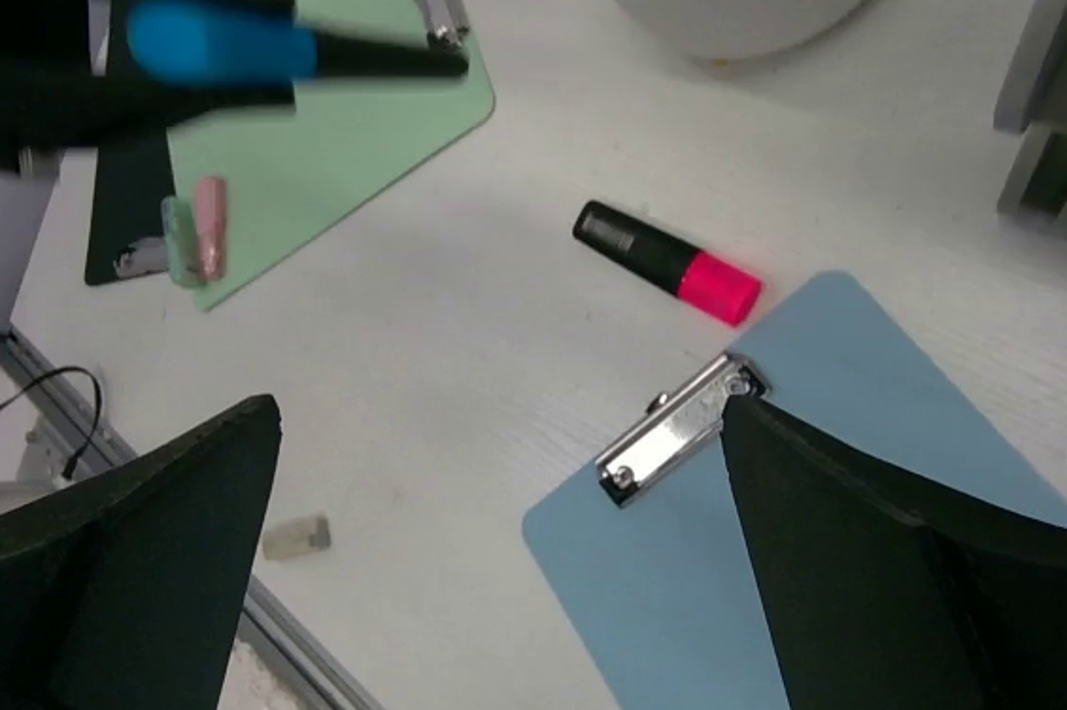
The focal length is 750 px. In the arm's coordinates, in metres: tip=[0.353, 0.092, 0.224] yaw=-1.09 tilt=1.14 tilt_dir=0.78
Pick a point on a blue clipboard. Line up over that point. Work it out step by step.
Blue clipboard: pixel (652, 580)
Going straight down, the gripper lands at: (779, 434)
Error right in the picture ≈ -0.066 m
Error up in the picture ≈ -0.069 m
Picture right, in the arm's axes = (cos(yaw), sin(yaw)) = (cos(-1.09), sin(-1.09)) = (0.462, -0.887)
Picture up, in the arm's axes = (-sin(yaw), cos(yaw)) = (0.887, 0.462)
Move = error right * picture right + error up * picture up = -0.066 * (0.462, -0.887) + (-0.069) * (0.887, 0.462) = (-0.092, 0.027) m
Target = tip + move = (0.353, 0.092) + (-0.092, 0.027) = (0.261, 0.119) m
Distance to move = sqrt((-0.092)^2 + 0.027^2) = 0.096 m
Lined up before the move (within 0.02 m)? 0.096 >= 0.02, so no
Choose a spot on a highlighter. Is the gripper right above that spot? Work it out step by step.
Highlighter: pixel (680, 269)
Going straight down, the gripper lands at: (779, 434)
Error right in the picture ≈ -0.035 m
Error up in the picture ≈ 0.079 m
Picture right, in the arm's axes = (cos(yaw), sin(yaw)) = (cos(-1.09), sin(-1.09)) = (0.462, -0.887)
Picture up, in the arm's axes = (-sin(yaw), cos(yaw)) = (0.887, 0.462)
Move = error right * picture right + error up * picture up = -0.035 * (0.462, -0.887) + 0.079 * (0.887, 0.462) = (0.054, 0.068) m
Target = tip + move = (0.353, 0.092) + (0.054, 0.068) = (0.407, 0.160) m
Distance to move = sqrt(0.054^2 + 0.068^2) = 0.087 m
Lined up (within 0.02 m)? 0.087 >= 0.02, so no
